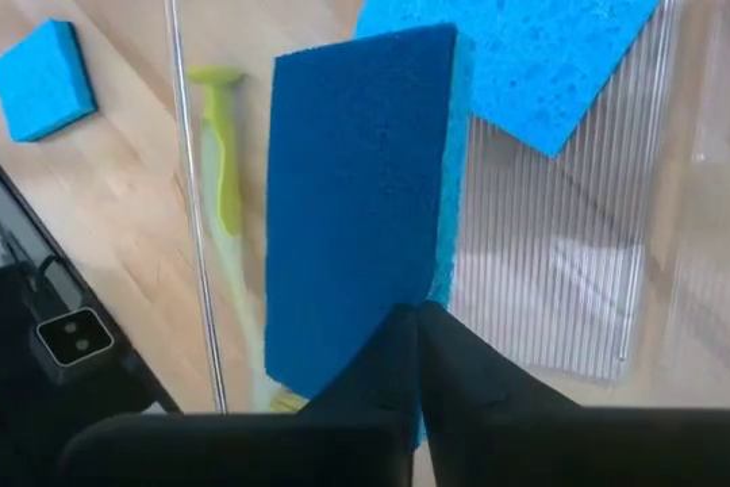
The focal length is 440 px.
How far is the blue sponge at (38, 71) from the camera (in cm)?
30.7
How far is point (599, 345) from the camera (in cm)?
19.3
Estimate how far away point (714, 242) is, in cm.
16.5
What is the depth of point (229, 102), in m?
0.255
